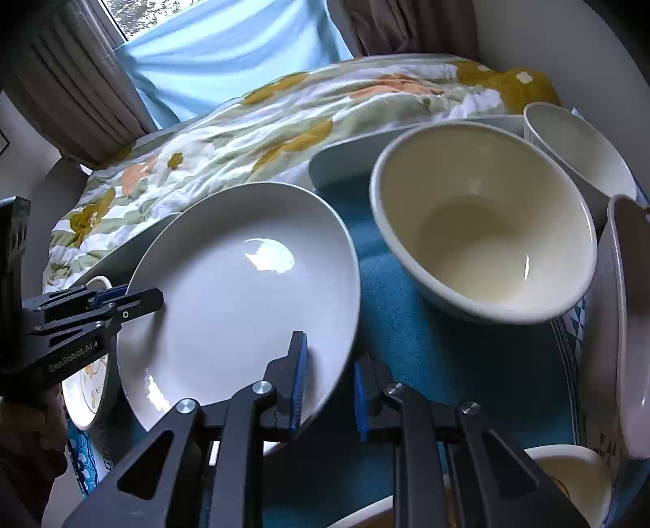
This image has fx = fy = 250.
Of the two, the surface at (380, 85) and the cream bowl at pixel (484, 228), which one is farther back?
the surface at (380, 85)
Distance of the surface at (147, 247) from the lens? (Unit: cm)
19.9 centimetres
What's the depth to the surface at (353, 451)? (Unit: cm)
11.0 centimetres
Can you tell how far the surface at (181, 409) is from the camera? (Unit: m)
0.061 metres
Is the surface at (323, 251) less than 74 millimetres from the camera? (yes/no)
no
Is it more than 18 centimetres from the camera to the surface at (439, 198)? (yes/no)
no
